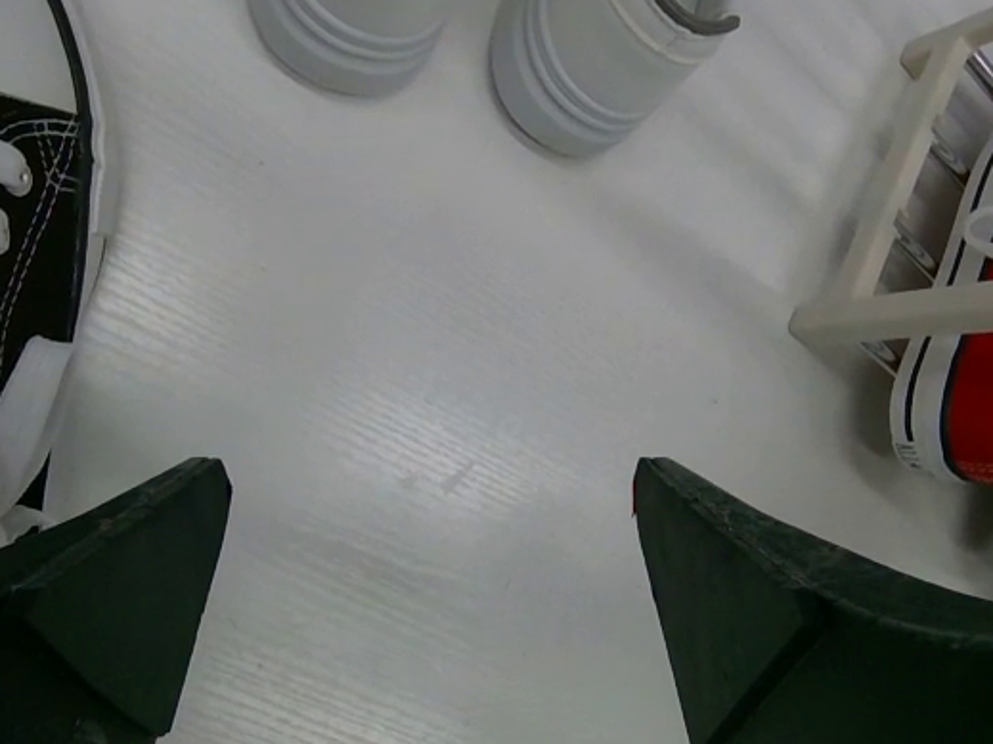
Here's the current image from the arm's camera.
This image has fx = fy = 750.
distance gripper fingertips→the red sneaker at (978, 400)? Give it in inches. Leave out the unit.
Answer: 11.5
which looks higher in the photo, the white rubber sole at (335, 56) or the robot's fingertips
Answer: the white rubber sole at (335, 56)
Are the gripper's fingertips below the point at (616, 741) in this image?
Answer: nope
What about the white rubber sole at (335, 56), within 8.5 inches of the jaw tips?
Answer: yep
